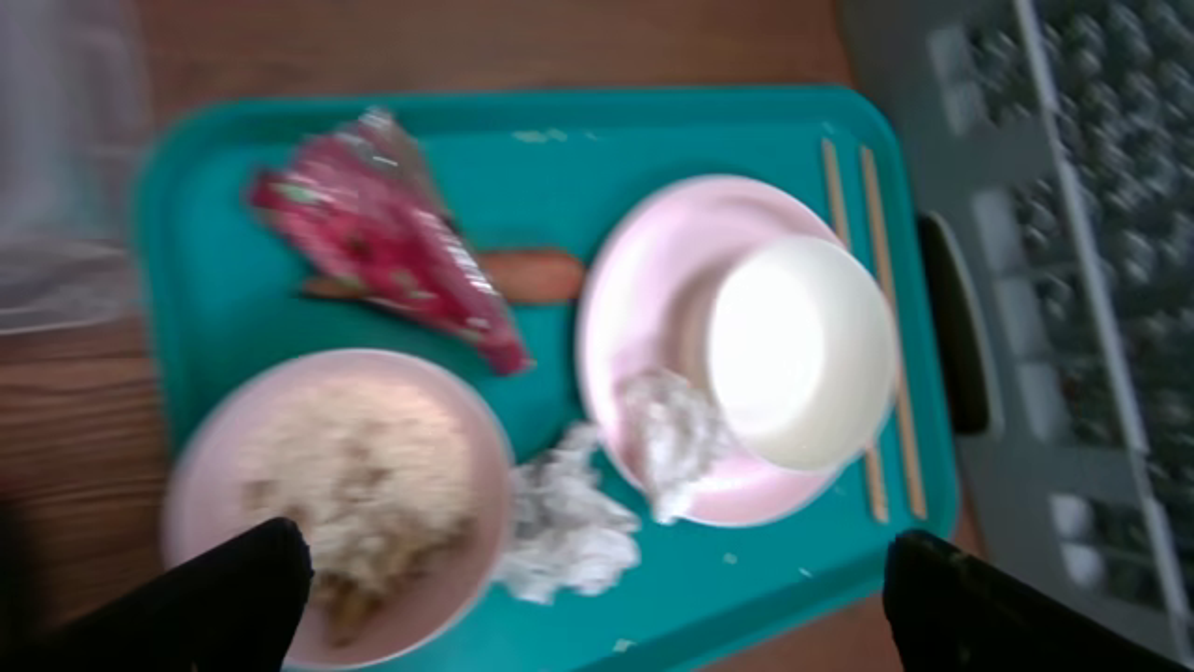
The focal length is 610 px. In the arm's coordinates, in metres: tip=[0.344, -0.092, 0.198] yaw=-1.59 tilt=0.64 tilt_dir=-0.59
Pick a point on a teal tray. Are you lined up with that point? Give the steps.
Teal tray: pixel (549, 159)
Going straight down, the gripper lands at: (438, 439)
Gap right in the image ≈ 0.053 m
Gap up in the image ≈ 0.140 m
Image right, in the arm's axes = (cos(yaw), sin(yaw)) = (cos(-1.59), sin(-1.59)) = (-0.019, -1.000)
Image up, in the arm's axes = (-sin(yaw), cos(yaw)) = (1.000, -0.019)
Move = gap right × image right + gap up × image up = 0.053 × (-0.019, -1.000) + 0.140 × (1.000, -0.019) = (0.139, -0.056) m
New position = tip + move = (0.344, -0.092) + (0.139, -0.056) = (0.483, -0.148) m
Distance to move = √(0.139² + (-0.056)²) = 0.150 m
Lined up (within 0.02 m)? 0.150 ≥ 0.02, so no
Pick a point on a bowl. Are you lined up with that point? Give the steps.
Bowl: pixel (803, 342)
Going straight down, the gripper lands at: (438, 439)
Gap right in the image ≈ 0.211 m
Gap up in the image ≈ 0.051 m
Image right, in the arm's axes = (cos(yaw), sin(yaw)) = (cos(-1.59), sin(-1.59)) = (-0.019, -1.000)
Image up, in the arm's axes = (-sin(yaw), cos(yaw)) = (1.000, -0.019)
Move = gap right × image right + gap up × image up = 0.211 × (-0.019, -1.000) + 0.051 × (1.000, -0.019) = (0.047, -0.212) m
New position = tip + move = (0.344, -0.092) + (0.047, -0.212) = (0.391, -0.304) m
Distance to move = √(0.047² + (-0.212)²) = 0.217 m
Lined up (within 0.02 m)? 0.217 ≥ 0.02, so no
